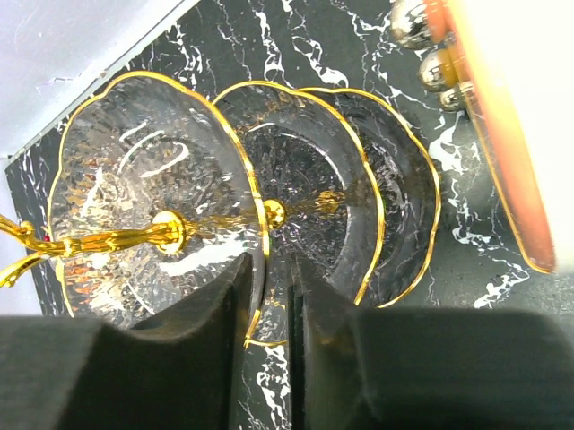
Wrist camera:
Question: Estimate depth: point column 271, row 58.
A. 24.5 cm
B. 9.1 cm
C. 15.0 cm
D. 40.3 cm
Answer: D

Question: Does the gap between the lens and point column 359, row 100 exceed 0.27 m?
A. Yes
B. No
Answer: A

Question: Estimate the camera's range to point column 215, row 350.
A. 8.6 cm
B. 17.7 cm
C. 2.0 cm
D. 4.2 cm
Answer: A

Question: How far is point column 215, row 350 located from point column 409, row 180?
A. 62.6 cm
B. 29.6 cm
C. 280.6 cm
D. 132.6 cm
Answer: B

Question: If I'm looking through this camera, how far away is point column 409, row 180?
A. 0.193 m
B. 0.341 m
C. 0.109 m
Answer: B

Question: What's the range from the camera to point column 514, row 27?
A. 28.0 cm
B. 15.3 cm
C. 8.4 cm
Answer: C

